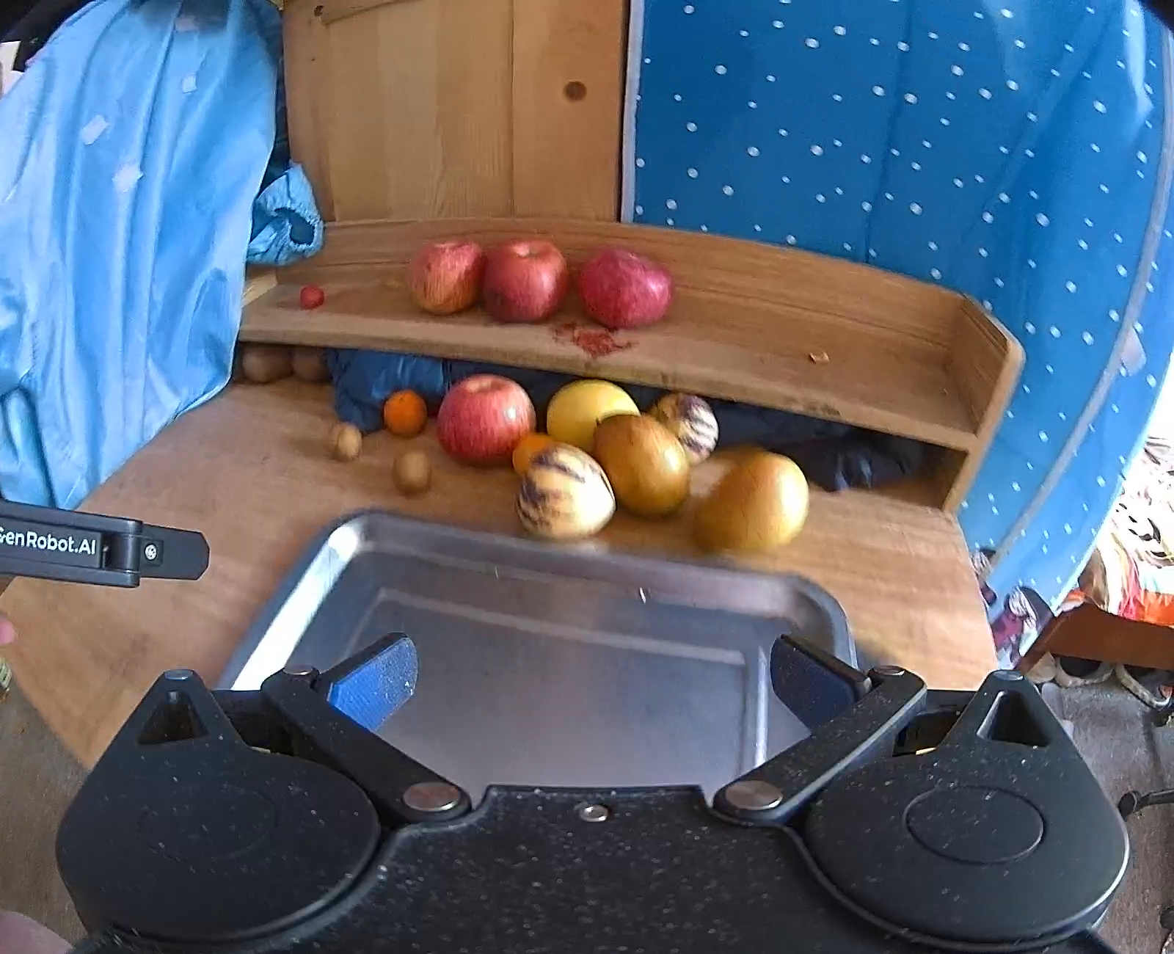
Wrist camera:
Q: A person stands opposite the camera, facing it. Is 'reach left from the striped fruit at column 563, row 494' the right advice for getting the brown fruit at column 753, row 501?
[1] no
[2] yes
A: [2]
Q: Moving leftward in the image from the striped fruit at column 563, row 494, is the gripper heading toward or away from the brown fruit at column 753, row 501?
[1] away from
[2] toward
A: [1]
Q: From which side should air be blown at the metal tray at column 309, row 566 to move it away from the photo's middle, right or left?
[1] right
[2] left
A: [1]
